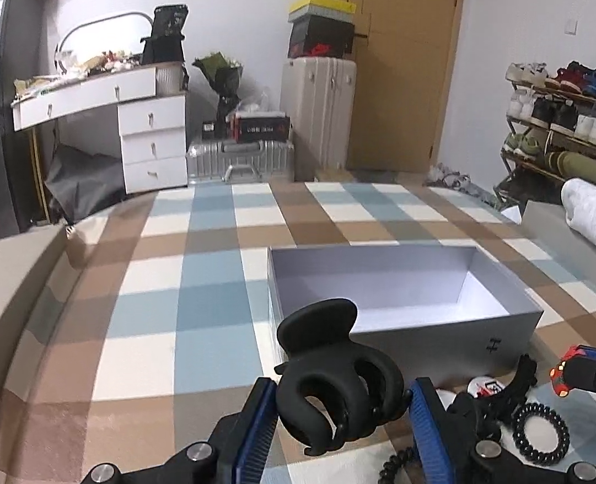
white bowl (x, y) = not found
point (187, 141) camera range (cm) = 158.1
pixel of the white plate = no white plate visible
